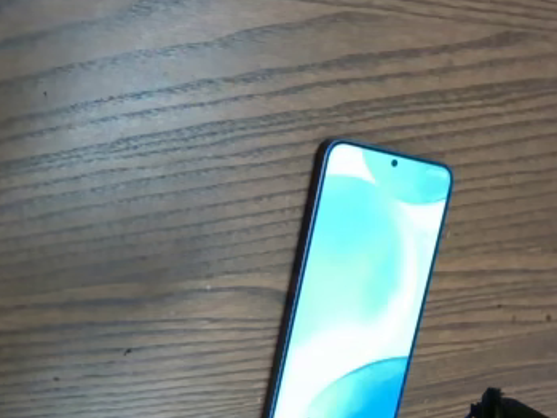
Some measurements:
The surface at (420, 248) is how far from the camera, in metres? 0.266 metres
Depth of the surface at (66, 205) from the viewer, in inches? 7.9 inches
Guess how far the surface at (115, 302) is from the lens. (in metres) 0.213 metres
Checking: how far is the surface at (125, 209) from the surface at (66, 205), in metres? 0.023 metres
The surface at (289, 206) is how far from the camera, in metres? 0.242 metres
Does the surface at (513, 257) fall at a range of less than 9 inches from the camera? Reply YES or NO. NO
